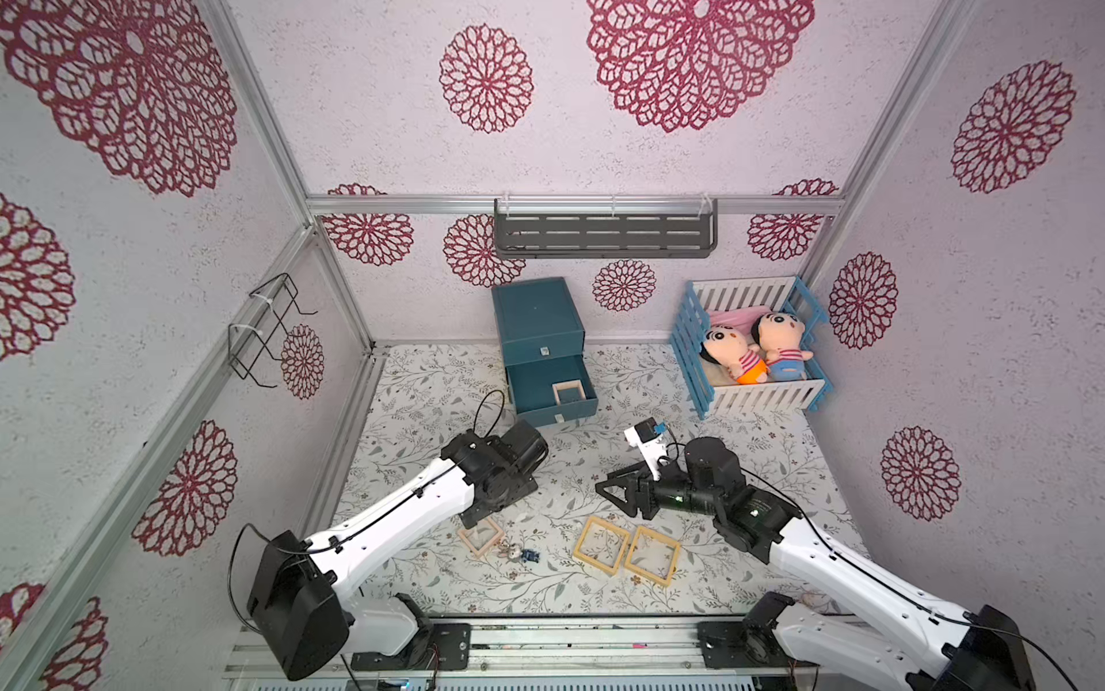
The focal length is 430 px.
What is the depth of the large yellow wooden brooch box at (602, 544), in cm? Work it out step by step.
Endpoints: (579, 533), (624, 554)
True span ≈ 9.7 cm
Apparent span = √((624 - 579)² + (554 - 533)²) = 50 px
Depth = focal length · true span / apparent span = 430 · 9.7 / 50 = 83.4 cm
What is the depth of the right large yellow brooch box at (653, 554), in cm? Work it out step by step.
Endpoints: (644, 575), (662, 534)
True span ≈ 8.7 cm
Apparent span = √((662 - 644)² + (575 - 534)²) = 45 px
Depth = focal length · true span / apparent span = 430 · 8.7 / 45 = 83.1 cm
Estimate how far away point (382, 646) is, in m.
0.596
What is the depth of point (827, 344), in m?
1.052
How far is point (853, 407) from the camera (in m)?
0.968
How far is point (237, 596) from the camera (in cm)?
46.9
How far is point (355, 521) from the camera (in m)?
0.457
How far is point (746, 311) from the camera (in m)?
1.144
